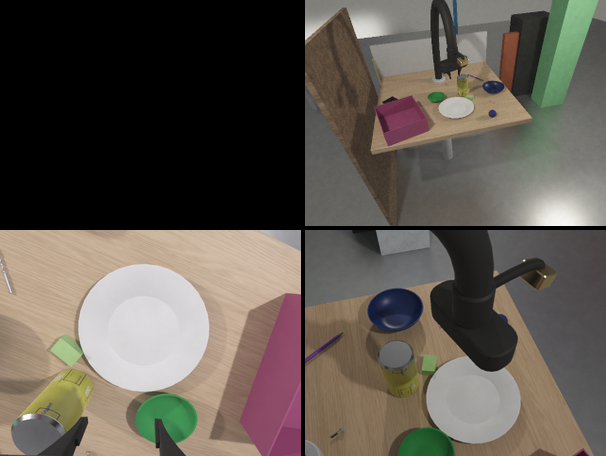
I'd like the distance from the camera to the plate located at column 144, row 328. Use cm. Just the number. 29.9
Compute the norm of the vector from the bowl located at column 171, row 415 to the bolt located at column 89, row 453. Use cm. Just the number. 17.9
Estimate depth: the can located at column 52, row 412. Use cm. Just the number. 21.8
